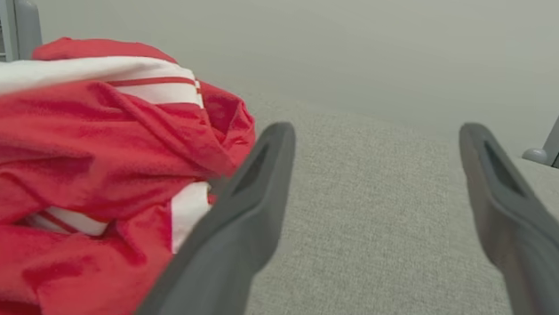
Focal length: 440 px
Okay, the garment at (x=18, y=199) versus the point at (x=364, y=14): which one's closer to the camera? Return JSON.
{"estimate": "garment at (x=18, y=199)"}
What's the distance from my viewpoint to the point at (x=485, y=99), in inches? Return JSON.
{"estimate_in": 26}
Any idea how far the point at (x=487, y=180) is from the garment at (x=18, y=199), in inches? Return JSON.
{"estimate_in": 9}
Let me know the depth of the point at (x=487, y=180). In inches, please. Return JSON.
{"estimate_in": 3}
